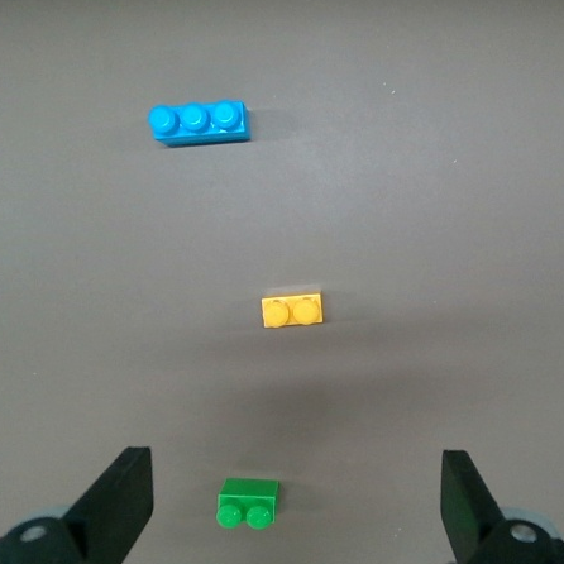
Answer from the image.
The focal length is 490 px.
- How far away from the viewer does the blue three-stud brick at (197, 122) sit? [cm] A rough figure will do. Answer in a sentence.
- Seen from the camera, the blue three-stud brick at (197, 122) lies at a depth of 49 centimeters.
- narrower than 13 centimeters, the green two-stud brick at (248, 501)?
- Yes
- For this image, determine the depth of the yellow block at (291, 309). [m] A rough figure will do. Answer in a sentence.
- In this image, the depth of the yellow block at (291, 309) is roughly 0.51 meters.
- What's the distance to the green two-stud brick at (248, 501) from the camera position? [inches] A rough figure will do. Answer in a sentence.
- The z-distance from the camera to the green two-stud brick at (248, 501) is 21 inches.
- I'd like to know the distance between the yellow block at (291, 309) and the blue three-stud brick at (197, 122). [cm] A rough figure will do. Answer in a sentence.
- The actual distance between the yellow block at (291, 309) and the blue three-stud brick at (197, 122) is close to 21 centimeters.
